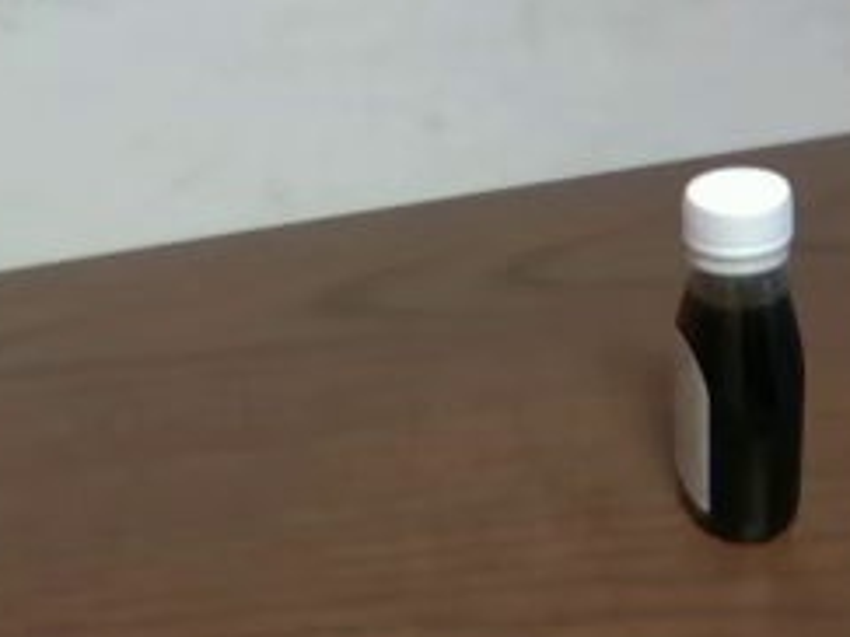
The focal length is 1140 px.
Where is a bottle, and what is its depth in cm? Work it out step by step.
Position in the image: (739, 376)
Opposite edges: (676, 355), (799, 355)
Size in pixels = 799 - 676 = 123 px
Physical size ≈ 3.5 cm
Depth = focal length × physical size / size in pixels = 1140 × 3.5 / 123 = 32.4 cm
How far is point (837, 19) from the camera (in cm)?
57.4
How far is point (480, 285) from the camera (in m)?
0.530
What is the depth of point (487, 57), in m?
0.577
